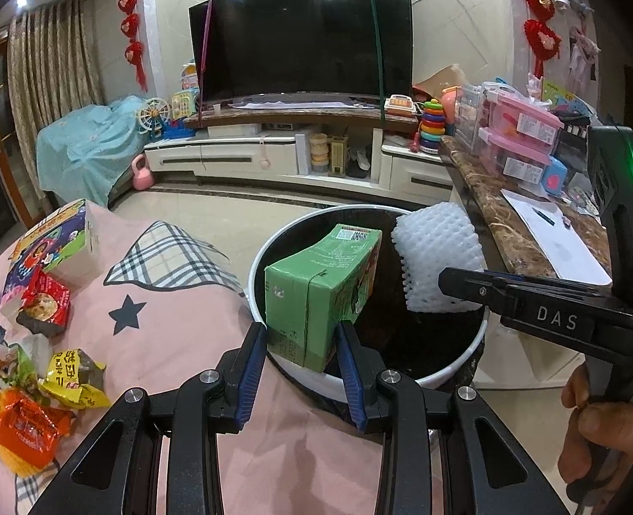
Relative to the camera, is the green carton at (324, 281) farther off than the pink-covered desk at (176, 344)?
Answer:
No
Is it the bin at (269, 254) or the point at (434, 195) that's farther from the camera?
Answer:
point at (434, 195)
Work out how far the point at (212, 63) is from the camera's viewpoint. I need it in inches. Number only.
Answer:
42.3
